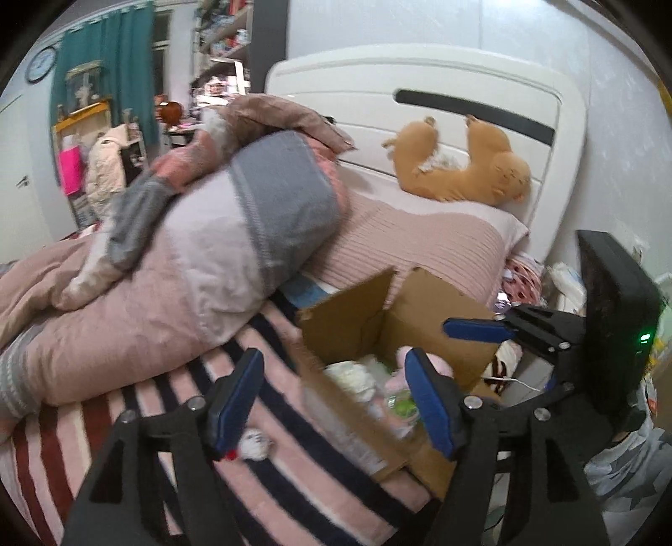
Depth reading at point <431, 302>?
29.6 centimeters.

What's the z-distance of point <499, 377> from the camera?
36.1 centimeters.

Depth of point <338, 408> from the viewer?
20.8 centimeters.

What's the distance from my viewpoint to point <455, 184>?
60.8 centimeters.

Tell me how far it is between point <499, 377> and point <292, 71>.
146.1 centimeters.

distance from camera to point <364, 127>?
82.8 centimeters.

